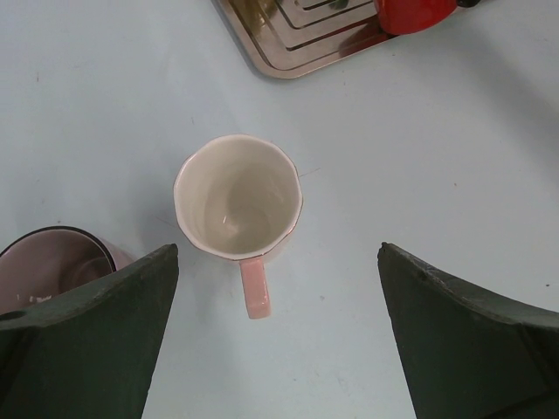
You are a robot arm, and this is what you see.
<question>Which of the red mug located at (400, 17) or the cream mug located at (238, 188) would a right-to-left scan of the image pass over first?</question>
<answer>The red mug</answer>
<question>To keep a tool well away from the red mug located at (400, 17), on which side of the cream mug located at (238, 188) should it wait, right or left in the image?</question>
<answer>Left</answer>
